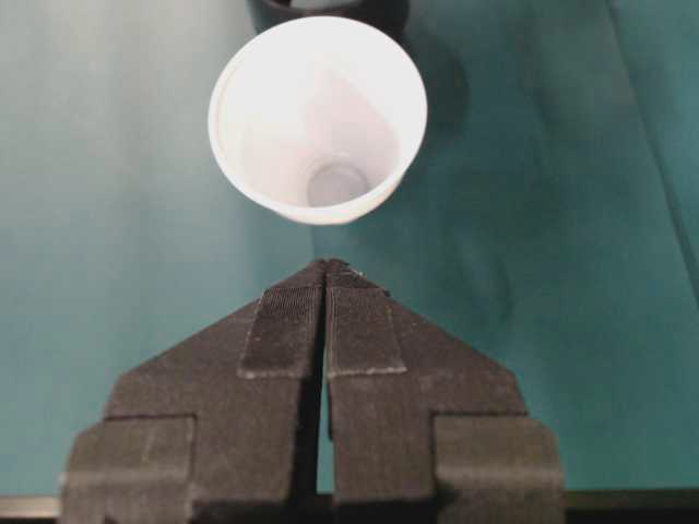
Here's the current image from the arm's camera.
* **pixel 89,154 distance from lens:** 34.2 centimetres
* **depth of pixel 501,281:** 31.0 centimetres
* **farther from camera (pixel 199,118 vs pixel 381,392):** pixel 199,118
* **pixel 62,442 distance from viewpoint:** 30.4 centimetres
* **camera range to pixel 694,99:** 32.7 centimetres
